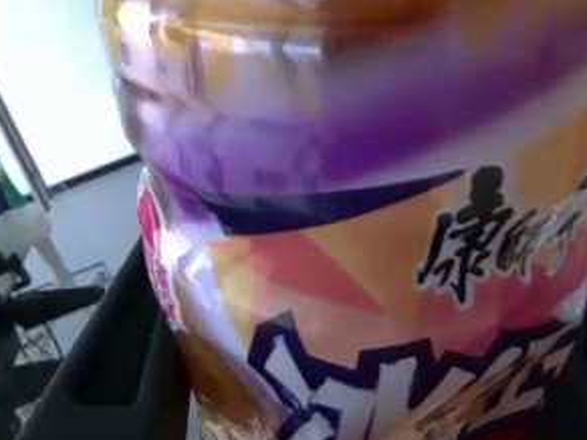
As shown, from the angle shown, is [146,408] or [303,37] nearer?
[303,37]

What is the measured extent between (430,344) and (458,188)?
0.74 inches

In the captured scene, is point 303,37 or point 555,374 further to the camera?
point 555,374

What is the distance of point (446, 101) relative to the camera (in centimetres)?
6.1

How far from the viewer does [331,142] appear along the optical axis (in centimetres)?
6.2

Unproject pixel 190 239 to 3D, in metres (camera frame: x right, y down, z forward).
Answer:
(-0.012, 0.002, 0.075)

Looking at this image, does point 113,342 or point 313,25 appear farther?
point 113,342

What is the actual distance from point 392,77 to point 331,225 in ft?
0.05

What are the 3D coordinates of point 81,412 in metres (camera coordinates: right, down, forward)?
(-0.025, 0.023, 0.078)

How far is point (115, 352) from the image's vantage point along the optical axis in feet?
0.29

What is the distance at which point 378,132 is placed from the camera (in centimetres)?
6.2

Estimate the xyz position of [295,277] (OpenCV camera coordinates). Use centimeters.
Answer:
(0.0, 0.6, 7.0)

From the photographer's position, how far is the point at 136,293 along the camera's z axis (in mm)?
96

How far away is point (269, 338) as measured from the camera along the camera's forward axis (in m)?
0.07

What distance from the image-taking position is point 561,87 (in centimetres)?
6.2

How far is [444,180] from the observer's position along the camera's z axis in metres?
0.06

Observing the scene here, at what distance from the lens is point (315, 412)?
0.256 ft

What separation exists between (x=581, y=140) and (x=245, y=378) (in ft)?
0.15

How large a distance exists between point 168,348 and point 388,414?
0.099ft
